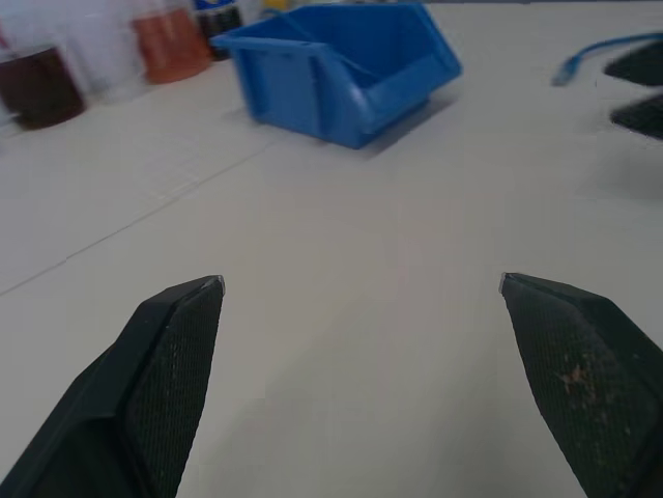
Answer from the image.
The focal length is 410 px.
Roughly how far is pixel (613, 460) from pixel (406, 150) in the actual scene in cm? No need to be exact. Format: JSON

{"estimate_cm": 27}

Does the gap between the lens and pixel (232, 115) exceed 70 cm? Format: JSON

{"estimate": false}

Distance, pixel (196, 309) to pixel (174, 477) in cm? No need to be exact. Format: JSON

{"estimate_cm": 3}

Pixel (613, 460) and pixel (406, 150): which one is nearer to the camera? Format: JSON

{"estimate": "pixel (613, 460)"}

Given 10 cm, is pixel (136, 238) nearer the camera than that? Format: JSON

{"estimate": false}

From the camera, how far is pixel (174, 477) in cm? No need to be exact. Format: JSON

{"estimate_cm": 7}

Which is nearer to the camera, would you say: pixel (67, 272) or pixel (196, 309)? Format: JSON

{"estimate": "pixel (196, 309)"}

